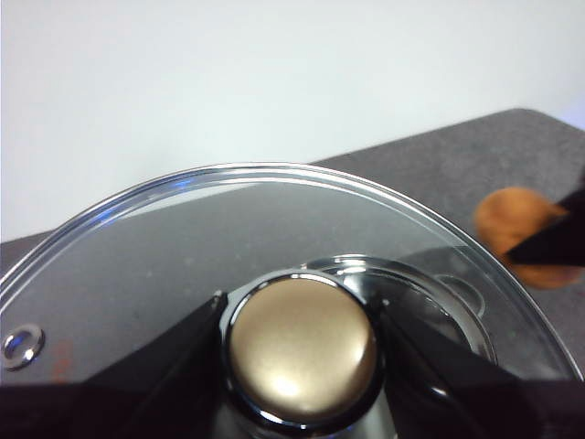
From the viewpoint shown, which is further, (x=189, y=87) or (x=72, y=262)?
(x=189, y=87)

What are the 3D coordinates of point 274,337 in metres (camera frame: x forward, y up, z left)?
(0.102, -0.029, 0.006)

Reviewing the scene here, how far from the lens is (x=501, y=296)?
0.185m

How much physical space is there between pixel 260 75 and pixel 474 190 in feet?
1.528

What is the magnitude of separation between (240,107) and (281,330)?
2.332ft

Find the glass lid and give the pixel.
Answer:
[182, 237]

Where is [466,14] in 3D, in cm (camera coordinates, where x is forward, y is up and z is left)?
(82.1, 40.6, -32.9)

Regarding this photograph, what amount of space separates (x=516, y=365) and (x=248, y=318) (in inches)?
4.72

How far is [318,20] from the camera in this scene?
720 millimetres

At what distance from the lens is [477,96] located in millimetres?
975

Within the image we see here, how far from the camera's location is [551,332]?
0.564 feet

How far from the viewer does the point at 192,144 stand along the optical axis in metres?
0.774

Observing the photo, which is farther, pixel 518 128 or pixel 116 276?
pixel 518 128

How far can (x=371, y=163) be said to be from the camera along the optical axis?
0.922 metres

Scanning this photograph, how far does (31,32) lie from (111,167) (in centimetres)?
23.8

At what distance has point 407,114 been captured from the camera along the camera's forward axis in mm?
924

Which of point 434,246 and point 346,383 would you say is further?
point 434,246

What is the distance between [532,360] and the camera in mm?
166
